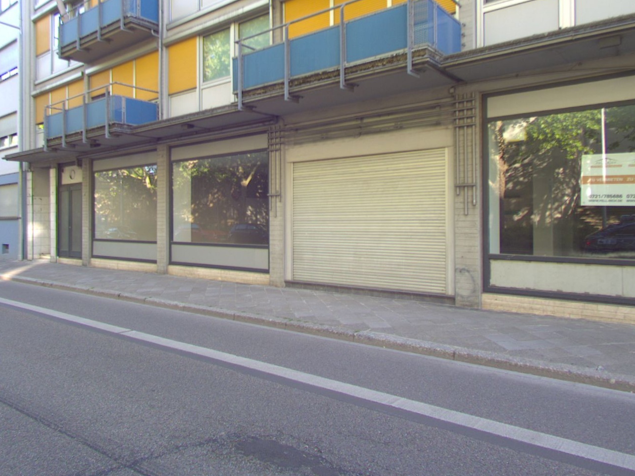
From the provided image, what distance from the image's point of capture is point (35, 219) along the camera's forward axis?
1737cm

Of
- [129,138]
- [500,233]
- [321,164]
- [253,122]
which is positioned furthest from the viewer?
[129,138]

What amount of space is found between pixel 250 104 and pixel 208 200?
10.4 m

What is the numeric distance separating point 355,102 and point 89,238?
10165 millimetres

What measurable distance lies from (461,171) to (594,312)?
2.68m

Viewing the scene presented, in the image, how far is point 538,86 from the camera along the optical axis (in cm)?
765

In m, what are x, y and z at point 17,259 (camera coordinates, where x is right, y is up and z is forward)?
(-11.17, -0.79, 17.33)

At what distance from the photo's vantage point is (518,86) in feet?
25.4

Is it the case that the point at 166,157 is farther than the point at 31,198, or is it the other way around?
the point at 31,198

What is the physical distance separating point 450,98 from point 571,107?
5.79ft

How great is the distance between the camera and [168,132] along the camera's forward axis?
11.9 meters

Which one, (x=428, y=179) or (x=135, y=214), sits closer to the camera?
(x=428, y=179)

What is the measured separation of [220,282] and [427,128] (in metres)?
5.76

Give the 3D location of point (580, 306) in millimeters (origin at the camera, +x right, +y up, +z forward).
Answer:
(3673, -917, 7494)

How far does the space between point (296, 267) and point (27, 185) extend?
42.0 feet

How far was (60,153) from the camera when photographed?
1487 cm

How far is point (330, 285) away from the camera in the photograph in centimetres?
983

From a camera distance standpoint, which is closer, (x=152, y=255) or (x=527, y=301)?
(x=527, y=301)

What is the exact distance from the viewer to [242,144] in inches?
439

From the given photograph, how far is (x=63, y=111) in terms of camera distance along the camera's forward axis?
12971mm

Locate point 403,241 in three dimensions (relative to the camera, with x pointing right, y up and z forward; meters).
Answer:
(1.49, -0.05, 8.98)

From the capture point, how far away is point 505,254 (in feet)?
26.3

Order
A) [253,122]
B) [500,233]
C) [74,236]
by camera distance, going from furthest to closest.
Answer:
[74,236]
[253,122]
[500,233]
